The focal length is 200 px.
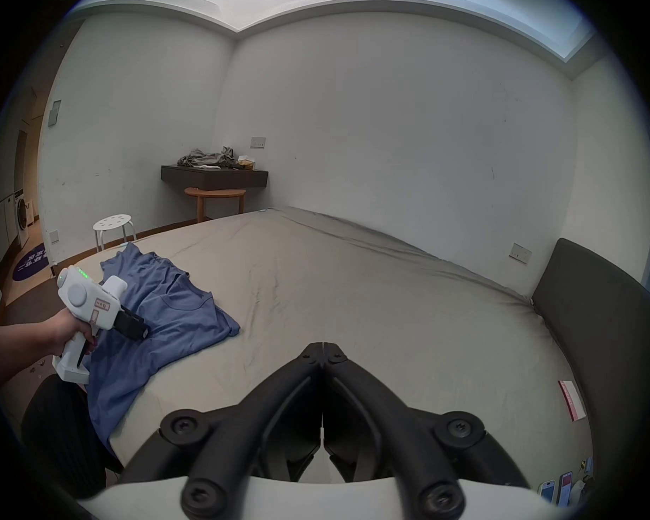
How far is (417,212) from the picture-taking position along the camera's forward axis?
45.88 inches

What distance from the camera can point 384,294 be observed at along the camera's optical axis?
66.1cm

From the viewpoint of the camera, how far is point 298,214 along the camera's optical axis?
1.33 metres

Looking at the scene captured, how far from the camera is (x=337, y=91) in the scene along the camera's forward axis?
3.613 ft

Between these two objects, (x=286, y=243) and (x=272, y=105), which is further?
(x=272, y=105)

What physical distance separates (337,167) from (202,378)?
1.38 metres

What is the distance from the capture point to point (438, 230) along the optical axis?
3.720 ft

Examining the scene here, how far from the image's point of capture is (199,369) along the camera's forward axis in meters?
0.29

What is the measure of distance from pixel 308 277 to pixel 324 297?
0.365 ft

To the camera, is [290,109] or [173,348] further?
[290,109]

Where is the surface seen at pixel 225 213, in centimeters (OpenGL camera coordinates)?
(-94.3, 43.8, -171.4)

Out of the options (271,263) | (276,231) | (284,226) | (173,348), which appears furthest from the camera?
(284,226)

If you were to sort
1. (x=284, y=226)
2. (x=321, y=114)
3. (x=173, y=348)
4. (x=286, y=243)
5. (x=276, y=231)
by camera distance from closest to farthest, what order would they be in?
(x=173, y=348) < (x=286, y=243) < (x=276, y=231) < (x=284, y=226) < (x=321, y=114)

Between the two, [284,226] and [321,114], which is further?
[321,114]

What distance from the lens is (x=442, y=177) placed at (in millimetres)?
1027

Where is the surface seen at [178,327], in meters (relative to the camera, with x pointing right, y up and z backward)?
(-0.312, -0.144, -0.335)

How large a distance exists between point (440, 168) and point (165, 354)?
1459 mm

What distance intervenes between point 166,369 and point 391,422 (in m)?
0.41

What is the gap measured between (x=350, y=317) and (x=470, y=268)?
106.2 cm

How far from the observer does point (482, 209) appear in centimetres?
96.3

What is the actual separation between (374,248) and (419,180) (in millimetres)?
542

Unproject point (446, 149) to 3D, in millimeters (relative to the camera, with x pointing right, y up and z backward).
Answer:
(743, 678, -956)

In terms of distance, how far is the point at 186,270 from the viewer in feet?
1.75
